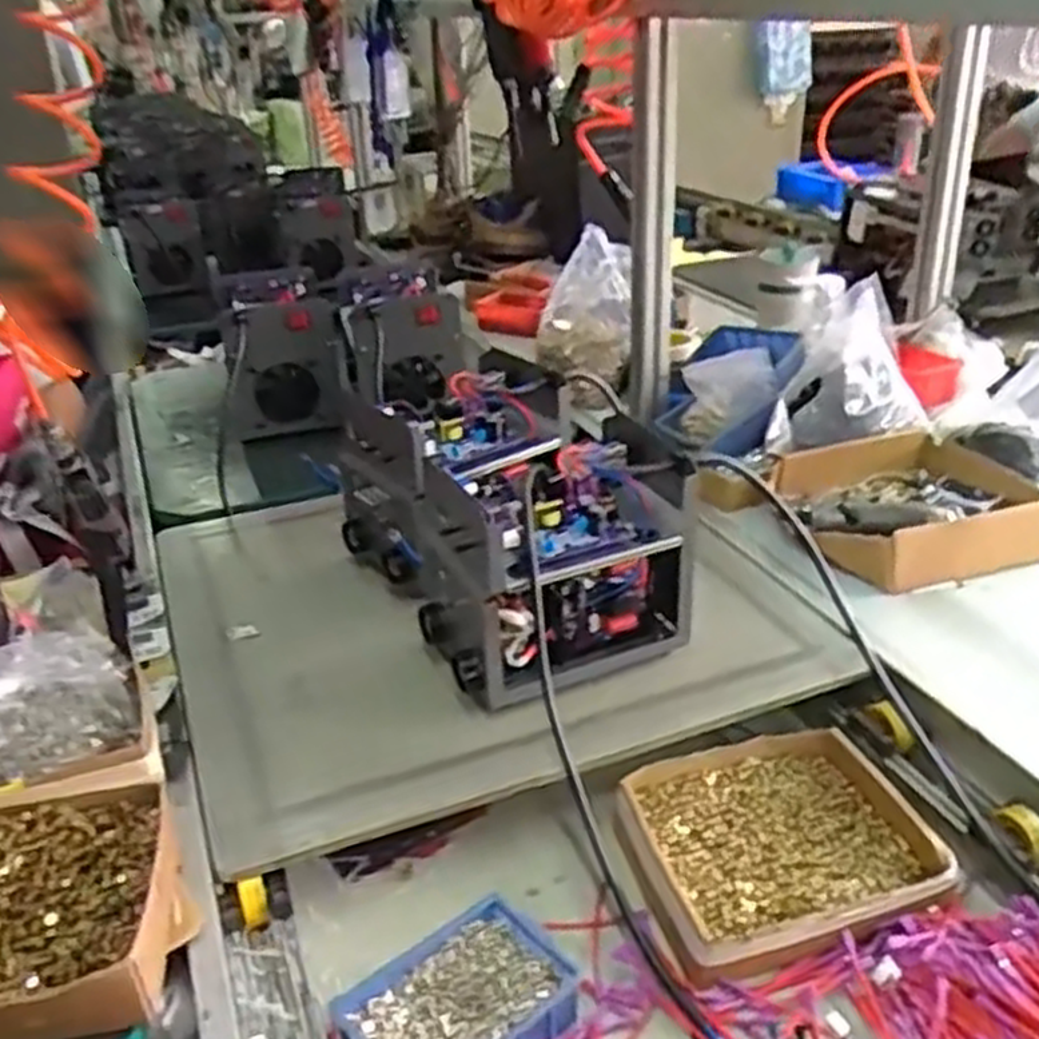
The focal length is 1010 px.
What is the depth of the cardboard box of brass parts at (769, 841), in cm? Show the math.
Opposite edges: (646, 904), (911, 804)
Real span ≈ 22.8 cm
Span in the image = √((911 - 646)² + (904 - 804)²) = 283 px
Distance = focal length × real span / span in the image = 1010 × 22.8 / 283 = 81.4 cm
